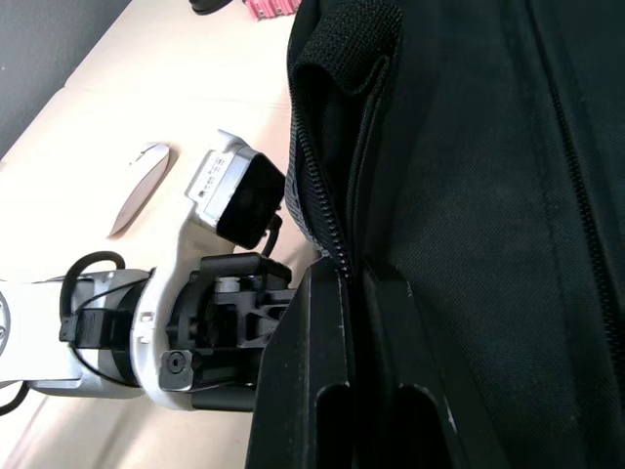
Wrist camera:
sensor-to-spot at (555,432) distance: 3.3 in.
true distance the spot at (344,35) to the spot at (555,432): 4.0 in.
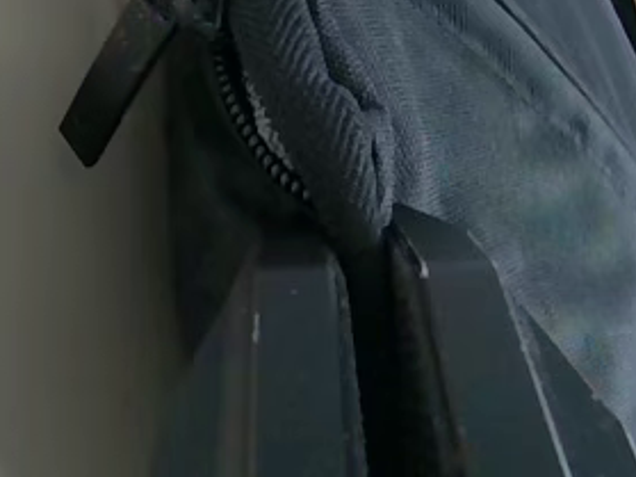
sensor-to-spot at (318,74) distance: 3.5 in.
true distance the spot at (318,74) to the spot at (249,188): 0.6 in.
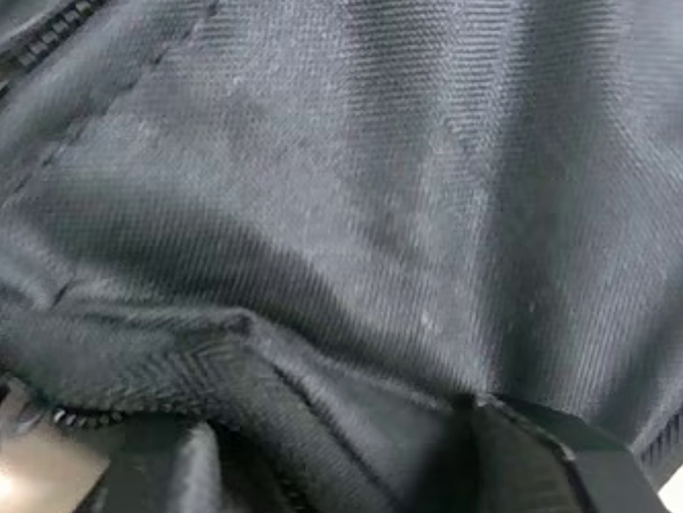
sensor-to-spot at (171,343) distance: 3.3 in.
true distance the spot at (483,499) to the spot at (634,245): 1.5 in.
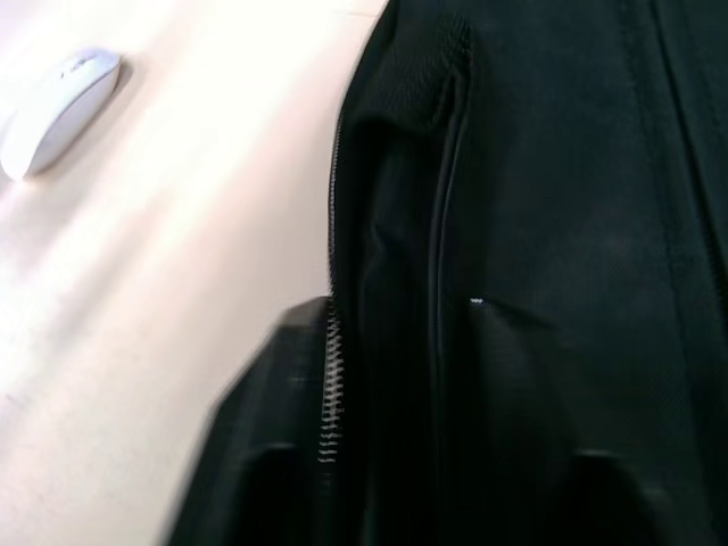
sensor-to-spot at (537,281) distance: 3.7 in.
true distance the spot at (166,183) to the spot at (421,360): 7.5 in.
